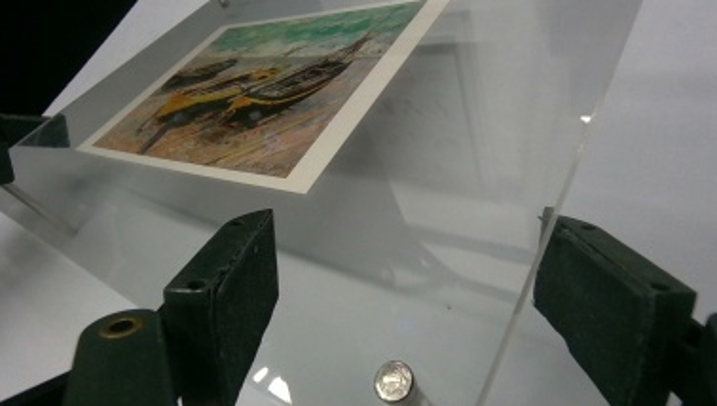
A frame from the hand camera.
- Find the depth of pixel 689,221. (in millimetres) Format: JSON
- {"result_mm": 122}
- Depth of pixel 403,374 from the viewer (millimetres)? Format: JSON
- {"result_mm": 138}
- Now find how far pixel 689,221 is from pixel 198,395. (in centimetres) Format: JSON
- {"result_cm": 14.2}
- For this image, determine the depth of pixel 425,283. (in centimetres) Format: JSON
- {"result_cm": 15.4}
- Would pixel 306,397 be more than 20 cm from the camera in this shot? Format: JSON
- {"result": false}
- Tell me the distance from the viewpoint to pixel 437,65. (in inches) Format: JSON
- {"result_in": 8.4}
